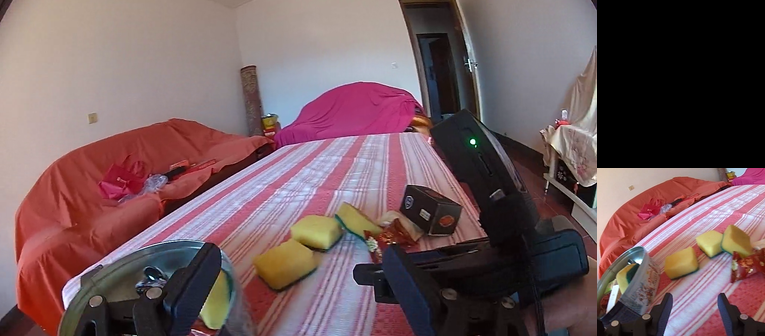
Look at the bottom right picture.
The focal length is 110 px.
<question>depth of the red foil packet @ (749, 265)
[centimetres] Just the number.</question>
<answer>14.1</answer>
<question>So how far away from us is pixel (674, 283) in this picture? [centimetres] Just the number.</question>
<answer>22.8</answer>
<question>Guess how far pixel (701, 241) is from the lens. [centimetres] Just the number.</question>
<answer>25.0</answer>
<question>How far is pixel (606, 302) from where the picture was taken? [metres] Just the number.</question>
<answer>0.258</answer>
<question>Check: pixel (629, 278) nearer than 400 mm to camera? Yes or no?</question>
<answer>Yes</answer>
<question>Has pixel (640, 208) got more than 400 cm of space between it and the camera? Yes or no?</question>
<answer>No</answer>
